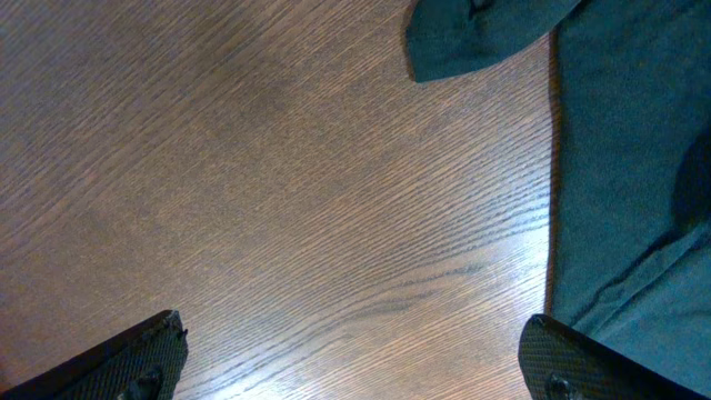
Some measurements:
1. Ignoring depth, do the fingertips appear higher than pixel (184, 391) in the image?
yes
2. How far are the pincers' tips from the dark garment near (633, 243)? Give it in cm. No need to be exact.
20
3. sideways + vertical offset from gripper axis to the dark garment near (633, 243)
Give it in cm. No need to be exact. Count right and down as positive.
16, 4
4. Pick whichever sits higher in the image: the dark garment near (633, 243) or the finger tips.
the dark garment near (633, 243)
